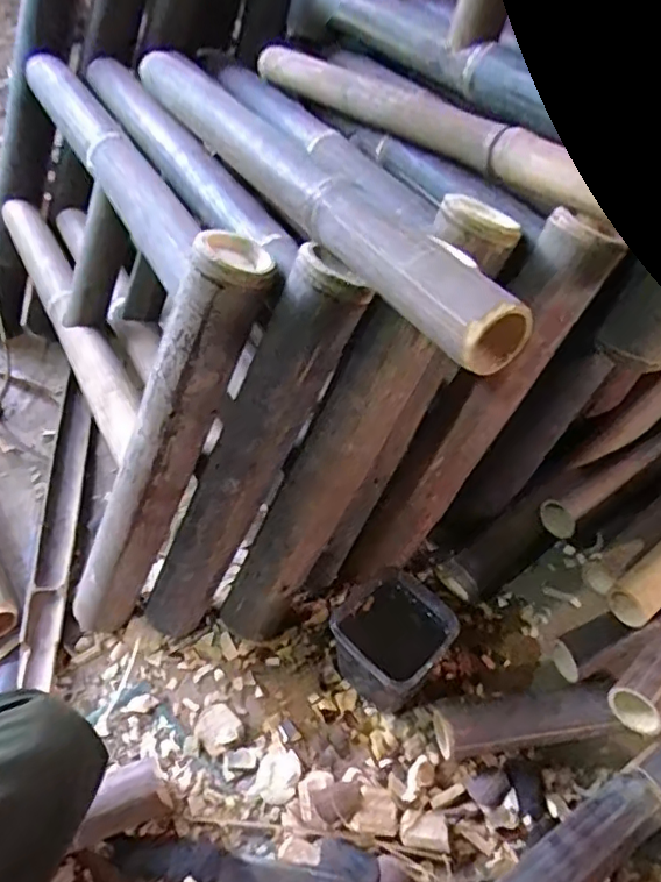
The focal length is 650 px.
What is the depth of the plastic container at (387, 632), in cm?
75.0
